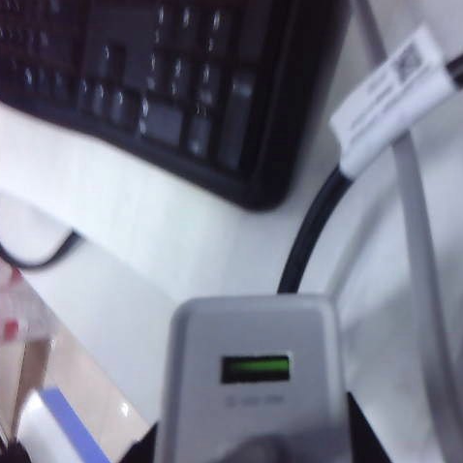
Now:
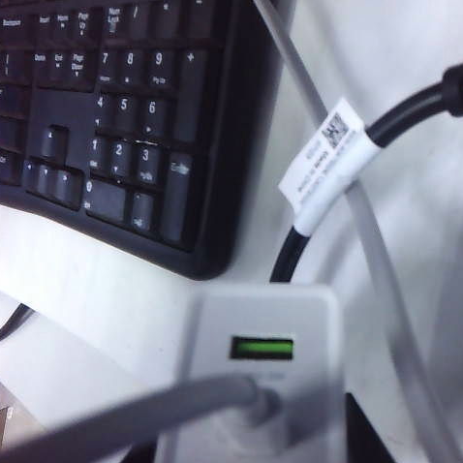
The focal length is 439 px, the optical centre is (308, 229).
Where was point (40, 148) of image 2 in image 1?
[96, 67]
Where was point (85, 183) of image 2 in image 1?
[142, 106]
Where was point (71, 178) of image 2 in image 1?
[127, 101]
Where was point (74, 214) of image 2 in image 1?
[129, 137]
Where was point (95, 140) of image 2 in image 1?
[154, 59]
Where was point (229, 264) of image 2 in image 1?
[285, 197]
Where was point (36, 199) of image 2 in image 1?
[91, 121]
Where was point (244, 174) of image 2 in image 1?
[310, 101]
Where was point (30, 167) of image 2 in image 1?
[86, 88]
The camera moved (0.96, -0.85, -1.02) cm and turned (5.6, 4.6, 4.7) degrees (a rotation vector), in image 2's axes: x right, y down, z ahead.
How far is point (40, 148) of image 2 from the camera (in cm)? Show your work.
Match in image 1: (96, 67)
Lens distortion: small
With the camera's turn undone = (96, 67) rotated by (-5.6, -4.6, -4.7) degrees = (47, 128)
Shift in y = 128 − 148 = -20 px
Pixels from centre = 128 − 229 = -101 px
Depth = (focal length × move down − pixels from centre × move ahead) ÷ shift = (439 × (-0.85) − (-101) × (-1.02)) ÷ (-20) = (-373.15 − 103.02) ÷ (-20) = -476.17 ÷ (-20) = 23.8 cm
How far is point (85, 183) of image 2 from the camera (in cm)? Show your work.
Match in image 1: (142, 106)
Lens distortion: small
With the camera's turn undone = (142, 106) rotated by (-5.6, -4.6, -4.7) degrees = (96, 163)
Shift in y = 163 − 183 = -20 px
Pixels from centre = 163 − 229 = -66 px
Depth = (focal length × move down − pixels from centre × move ahead) ÷ shift = (439 × (-0.85) − (-66) × (-1.02)) ÷ (-20) = (-373.15 − 67.32) ÷ (-20) = -440.47 ÷ (-20) = 22.0 cm
